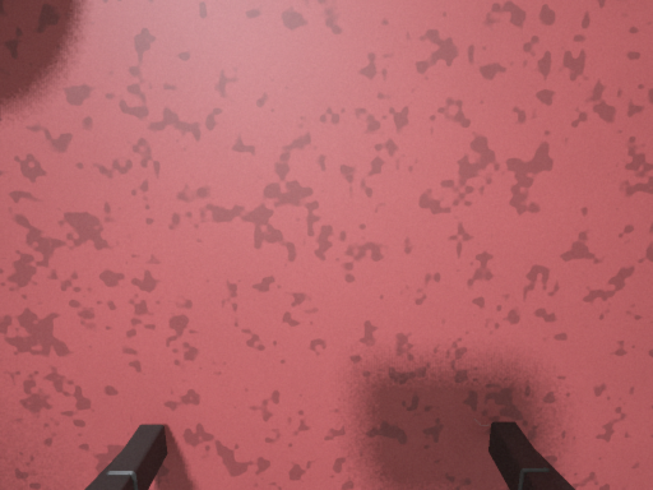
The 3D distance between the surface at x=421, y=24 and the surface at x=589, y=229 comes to 7.1 cm.
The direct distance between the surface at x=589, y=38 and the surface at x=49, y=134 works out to 13.9 cm.
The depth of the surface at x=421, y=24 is 9.4 cm.
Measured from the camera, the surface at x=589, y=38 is 9.6 cm away.
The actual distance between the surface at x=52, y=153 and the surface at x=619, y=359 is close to 16.8 cm.
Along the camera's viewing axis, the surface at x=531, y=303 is 10.8 cm out.
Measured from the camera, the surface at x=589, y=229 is 10.5 cm away.
